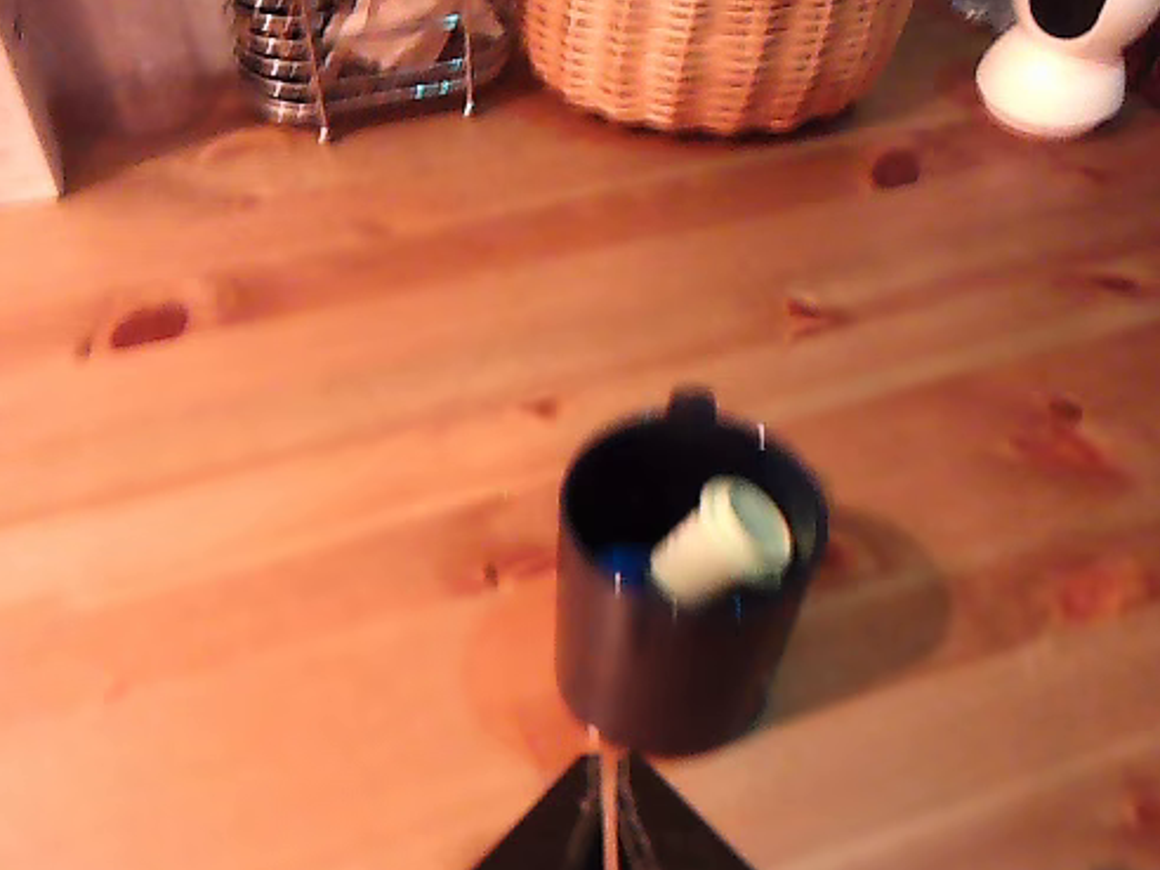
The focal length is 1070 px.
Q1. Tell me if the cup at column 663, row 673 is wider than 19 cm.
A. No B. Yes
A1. A. No

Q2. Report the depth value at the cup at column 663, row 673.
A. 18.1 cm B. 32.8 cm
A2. B. 32.8 cm

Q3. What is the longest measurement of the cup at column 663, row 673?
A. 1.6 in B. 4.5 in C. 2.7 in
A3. B. 4.5 in

